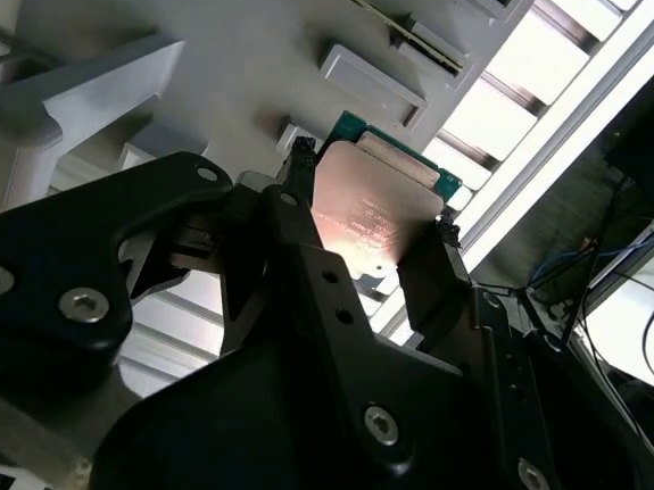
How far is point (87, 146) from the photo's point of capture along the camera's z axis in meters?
0.263

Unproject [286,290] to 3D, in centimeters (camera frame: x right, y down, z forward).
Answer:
(-0.8, 0.8, 8.4)

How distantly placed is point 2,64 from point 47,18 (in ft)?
0.120

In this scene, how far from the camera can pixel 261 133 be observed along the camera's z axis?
25.6cm

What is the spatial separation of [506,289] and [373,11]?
3.778 ft

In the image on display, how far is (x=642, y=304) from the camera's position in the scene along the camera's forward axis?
3.996 ft

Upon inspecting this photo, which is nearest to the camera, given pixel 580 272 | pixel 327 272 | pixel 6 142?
pixel 327 272

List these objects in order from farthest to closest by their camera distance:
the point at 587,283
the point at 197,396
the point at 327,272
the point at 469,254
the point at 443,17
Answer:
the point at 587,283 > the point at 469,254 > the point at 443,17 > the point at 327,272 > the point at 197,396

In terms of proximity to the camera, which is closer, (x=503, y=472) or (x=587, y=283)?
(x=503, y=472)

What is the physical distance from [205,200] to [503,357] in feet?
0.234

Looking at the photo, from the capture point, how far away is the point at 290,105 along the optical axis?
9.73 inches

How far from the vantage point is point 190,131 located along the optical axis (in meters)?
0.256

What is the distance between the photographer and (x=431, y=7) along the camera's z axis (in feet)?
0.719

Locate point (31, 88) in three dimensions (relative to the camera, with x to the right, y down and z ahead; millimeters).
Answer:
(-86, -45, 129)

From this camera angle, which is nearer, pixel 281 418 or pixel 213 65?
pixel 281 418

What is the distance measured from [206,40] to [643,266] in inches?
50.61

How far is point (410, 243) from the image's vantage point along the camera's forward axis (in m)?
0.152

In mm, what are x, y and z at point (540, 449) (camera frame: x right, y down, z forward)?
(35, 33, 73)

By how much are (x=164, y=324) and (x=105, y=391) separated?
0.296 m

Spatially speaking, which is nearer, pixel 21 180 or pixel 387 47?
pixel 21 180

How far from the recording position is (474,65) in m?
0.233

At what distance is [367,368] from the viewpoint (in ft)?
0.232

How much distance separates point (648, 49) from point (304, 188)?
0.228 metres
